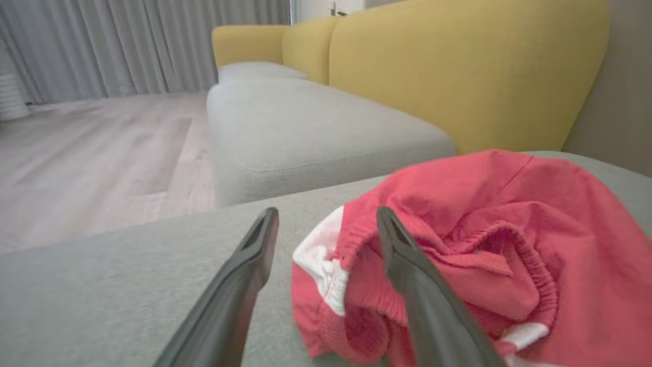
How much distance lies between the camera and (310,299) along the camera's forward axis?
0.139m

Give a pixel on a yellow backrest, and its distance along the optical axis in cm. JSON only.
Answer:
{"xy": [458, 66], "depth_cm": 63.2}

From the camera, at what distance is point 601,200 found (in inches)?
6.09

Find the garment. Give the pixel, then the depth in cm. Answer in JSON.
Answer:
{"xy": [483, 229], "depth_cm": 14.7}

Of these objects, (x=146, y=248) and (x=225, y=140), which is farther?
(x=225, y=140)

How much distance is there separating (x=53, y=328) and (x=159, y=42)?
11.498 feet

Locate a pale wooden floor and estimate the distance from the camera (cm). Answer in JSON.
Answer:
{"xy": [92, 142], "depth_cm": 149.5}

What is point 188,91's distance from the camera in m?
2.966

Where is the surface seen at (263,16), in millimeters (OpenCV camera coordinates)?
(-744, -2122, 2912)

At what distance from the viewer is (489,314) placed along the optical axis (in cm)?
12.9

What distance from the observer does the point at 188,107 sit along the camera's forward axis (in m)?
2.239

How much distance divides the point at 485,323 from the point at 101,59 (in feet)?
12.457

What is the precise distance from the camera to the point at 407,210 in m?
0.142

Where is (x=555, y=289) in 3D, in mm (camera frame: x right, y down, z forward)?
(119, 49, 124)

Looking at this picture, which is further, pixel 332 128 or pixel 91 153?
pixel 91 153

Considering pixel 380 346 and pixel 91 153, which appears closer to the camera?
pixel 380 346

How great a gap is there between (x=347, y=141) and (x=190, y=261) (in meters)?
0.400

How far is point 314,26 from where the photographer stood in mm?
1555

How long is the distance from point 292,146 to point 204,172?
0.840 m

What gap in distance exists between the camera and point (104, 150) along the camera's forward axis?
1400 millimetres
